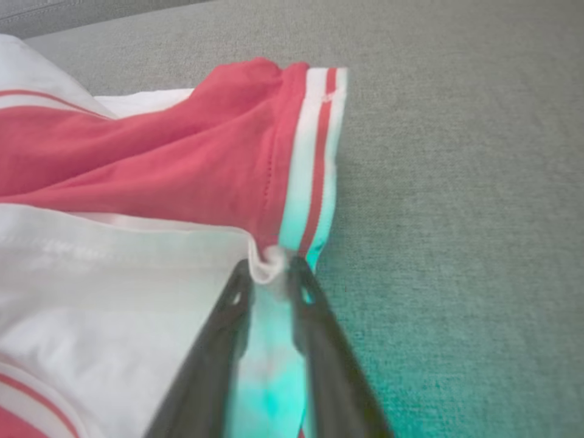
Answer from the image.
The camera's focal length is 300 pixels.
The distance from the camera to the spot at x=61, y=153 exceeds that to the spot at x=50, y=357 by 0.02 meters.
